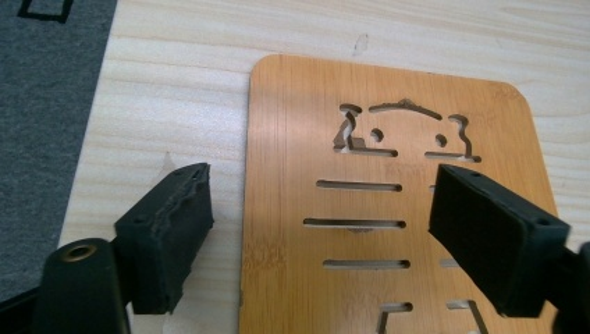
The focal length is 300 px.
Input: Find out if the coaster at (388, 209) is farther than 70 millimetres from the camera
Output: yes
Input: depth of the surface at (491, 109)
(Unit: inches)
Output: 6.0 inches
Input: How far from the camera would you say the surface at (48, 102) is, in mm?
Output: 712 millimetres
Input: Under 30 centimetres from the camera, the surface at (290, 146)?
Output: yes
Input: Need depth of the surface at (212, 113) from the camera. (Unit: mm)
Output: 124 millimetres
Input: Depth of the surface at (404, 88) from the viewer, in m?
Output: 0.146 metres
